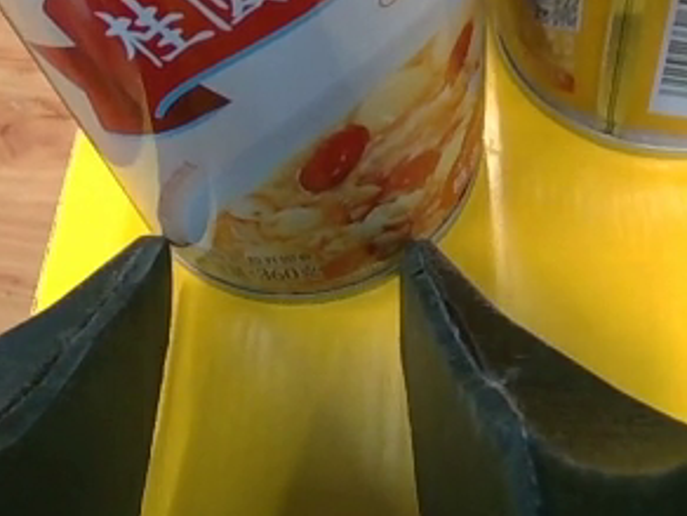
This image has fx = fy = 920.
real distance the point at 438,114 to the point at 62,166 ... 20.7 in
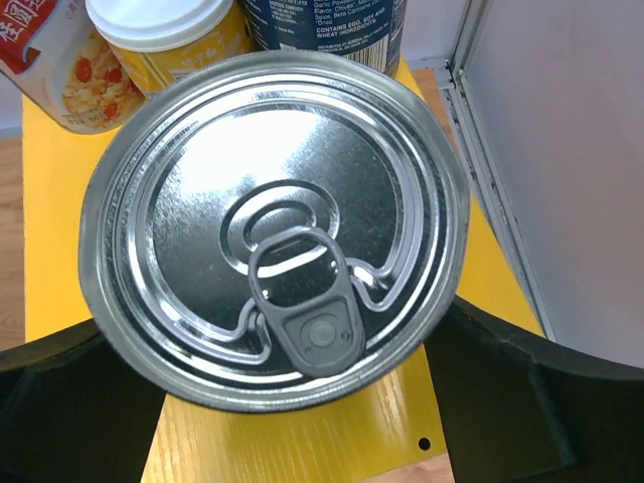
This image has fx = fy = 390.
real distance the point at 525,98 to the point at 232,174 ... 21.9 in
